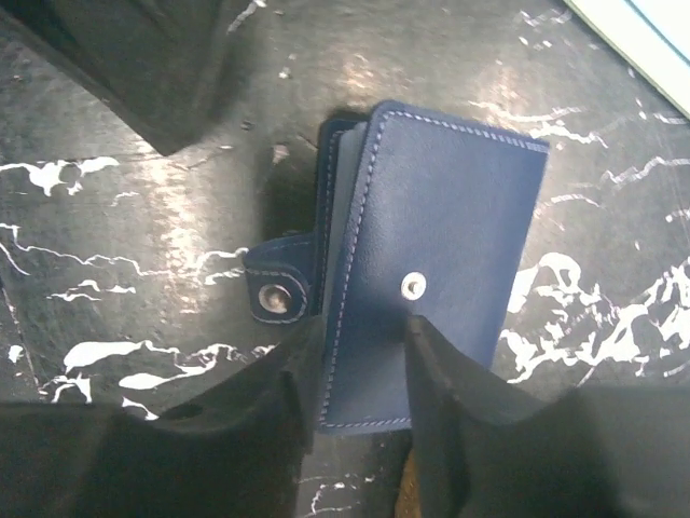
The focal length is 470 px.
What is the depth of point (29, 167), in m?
0.145
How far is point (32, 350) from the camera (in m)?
0.163
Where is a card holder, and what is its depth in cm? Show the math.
Location: (430, 177)
Endpoints: (334, 433), (423, 109)
Apparent size = sqrt((423 - 334)^2 + (433 - 109)^2) = 336 px
Actual size: about 10.0 cm
Depth = focal length * actual size / apparent size = 470 * 10.0 / 336 = 14.0 cm
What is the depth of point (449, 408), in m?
0.075
